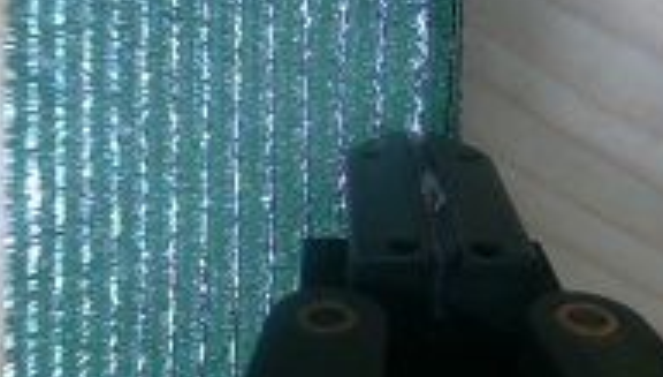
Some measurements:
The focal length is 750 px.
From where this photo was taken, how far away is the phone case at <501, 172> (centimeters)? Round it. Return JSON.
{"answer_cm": null}
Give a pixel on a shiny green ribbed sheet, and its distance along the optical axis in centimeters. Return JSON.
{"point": [229, 77], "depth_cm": 14}
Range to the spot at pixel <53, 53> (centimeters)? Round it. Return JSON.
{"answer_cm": 14}
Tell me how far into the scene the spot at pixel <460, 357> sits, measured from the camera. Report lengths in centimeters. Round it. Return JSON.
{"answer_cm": 8}
